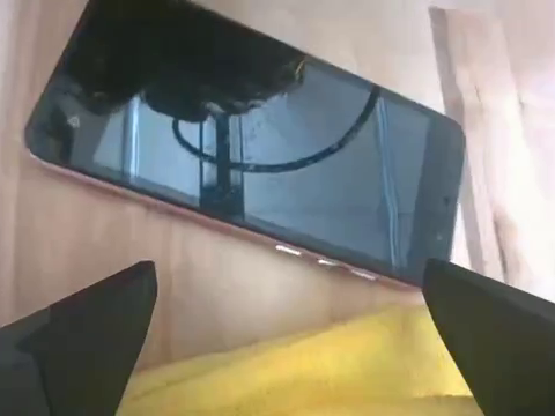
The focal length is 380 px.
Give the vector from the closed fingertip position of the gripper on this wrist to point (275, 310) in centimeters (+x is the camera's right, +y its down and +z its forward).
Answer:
(-0.4, 1.5, 1.8)

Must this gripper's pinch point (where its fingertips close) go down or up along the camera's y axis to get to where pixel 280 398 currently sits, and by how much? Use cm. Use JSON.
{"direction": "down", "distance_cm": 3.8}

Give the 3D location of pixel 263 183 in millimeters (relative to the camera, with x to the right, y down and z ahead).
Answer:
(-5, -9, 130)

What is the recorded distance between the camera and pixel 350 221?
13.8cm

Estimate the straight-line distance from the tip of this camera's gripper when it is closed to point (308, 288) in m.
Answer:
0.026

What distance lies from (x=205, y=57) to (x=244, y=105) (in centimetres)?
2.3

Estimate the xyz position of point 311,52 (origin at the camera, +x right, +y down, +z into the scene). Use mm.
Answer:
(14, -65, 158)

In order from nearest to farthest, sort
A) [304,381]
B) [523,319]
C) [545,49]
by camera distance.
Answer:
1. [523,319]
2. [304,381]
3. [545,49]

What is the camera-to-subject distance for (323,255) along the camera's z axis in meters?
0.132

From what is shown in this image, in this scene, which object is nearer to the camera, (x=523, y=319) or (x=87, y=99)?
(x=523, y=319)

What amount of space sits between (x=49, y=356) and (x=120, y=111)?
3.32 inches

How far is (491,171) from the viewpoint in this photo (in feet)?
0.563

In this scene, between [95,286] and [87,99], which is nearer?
[95,286]

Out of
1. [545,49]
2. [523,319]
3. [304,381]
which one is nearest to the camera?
[523,319]

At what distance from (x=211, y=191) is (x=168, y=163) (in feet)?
0.054

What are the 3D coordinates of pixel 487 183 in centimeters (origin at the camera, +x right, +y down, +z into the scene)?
(9.1, -1.1, 16.9)

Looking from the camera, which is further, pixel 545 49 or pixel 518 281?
pixel 545 49

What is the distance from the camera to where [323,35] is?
6.38 inches

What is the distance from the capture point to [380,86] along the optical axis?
0.542 feet

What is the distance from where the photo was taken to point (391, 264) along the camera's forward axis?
0.139 meters

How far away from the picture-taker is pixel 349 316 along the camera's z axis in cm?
13.6

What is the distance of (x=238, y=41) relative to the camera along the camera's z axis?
0.460ft

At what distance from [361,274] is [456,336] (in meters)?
0.047

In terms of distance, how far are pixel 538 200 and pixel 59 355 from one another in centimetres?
19.5

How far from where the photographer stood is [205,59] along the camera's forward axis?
0.134 metres

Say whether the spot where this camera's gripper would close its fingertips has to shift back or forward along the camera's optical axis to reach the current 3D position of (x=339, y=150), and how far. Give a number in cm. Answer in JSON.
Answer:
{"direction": "forward", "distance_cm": 3.4}

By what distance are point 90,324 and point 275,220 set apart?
71mm
